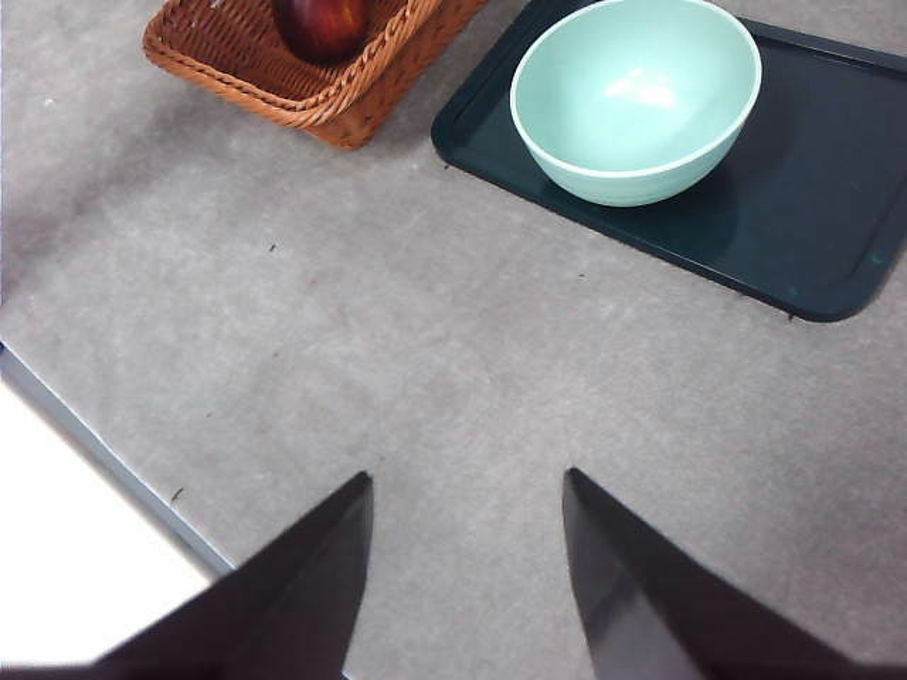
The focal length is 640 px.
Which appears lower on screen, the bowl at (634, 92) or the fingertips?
In the picture, the fingertips appear lower than the bowl at (634, 92).
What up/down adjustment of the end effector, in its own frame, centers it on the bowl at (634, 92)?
The TCP, moving up or down in the end effector's frame to center on the bowl at (634, 92), needs to go 2.8in up.
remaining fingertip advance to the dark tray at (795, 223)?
The remaining forward travel before the fingers are even with the dark tray at (795, 223) is 8.6in.
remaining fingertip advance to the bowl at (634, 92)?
The remaining forward travel before the fingers are even with the bowl at (634, 92) is 11.6in.
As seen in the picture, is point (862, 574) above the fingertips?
No.
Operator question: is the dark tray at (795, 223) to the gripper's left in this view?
No
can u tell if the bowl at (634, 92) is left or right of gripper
Compared with the jaws, the bowl at (634, 92) is off to the right.
